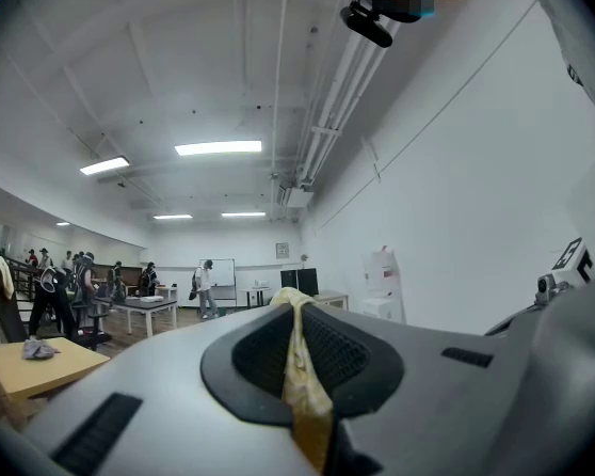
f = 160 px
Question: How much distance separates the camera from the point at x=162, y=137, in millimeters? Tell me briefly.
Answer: The range from the camera to the point at x=162, y=137 is 2187mm.

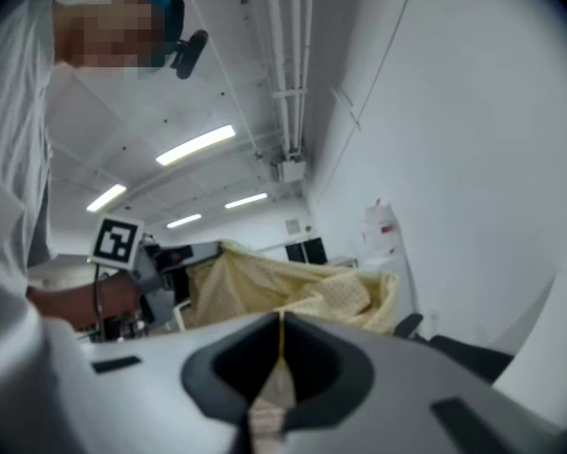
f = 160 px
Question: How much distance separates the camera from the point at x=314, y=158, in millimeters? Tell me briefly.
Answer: The range from the camera to the point at x=314, y=158 is 3178mm.

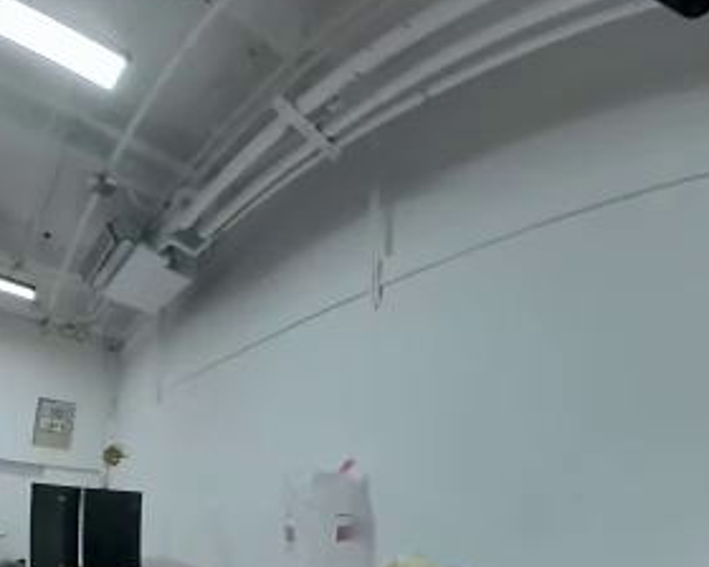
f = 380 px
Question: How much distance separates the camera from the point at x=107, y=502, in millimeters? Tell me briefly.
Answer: The range from the camera to the point at x=107, y=502 is 1834mm.

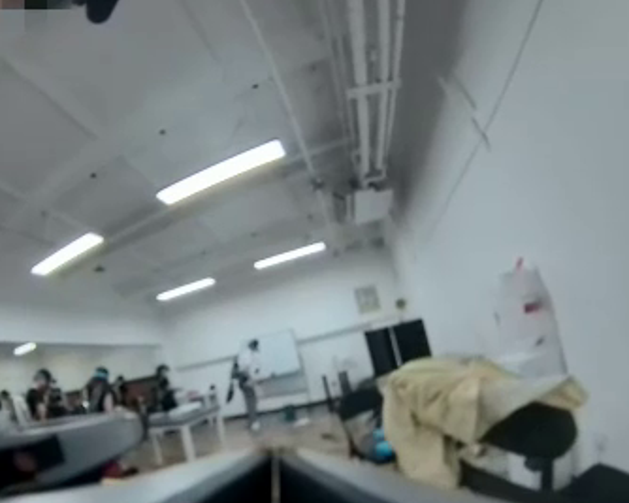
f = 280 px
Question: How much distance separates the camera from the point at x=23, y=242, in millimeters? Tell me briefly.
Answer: The range from the camera to the point at x=23, y=242 is 3101mm.

